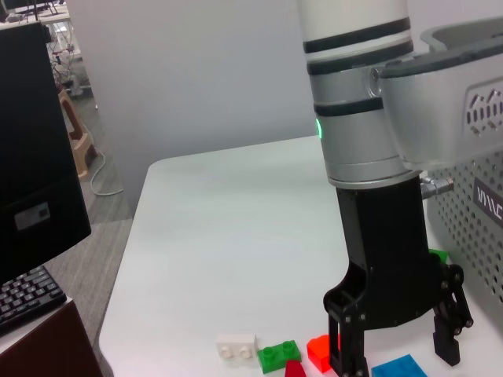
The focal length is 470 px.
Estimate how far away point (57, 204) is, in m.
0.718
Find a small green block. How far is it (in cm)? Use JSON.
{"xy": [273, 357], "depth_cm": 36.0}
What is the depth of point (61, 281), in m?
1.713
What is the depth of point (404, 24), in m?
0.245
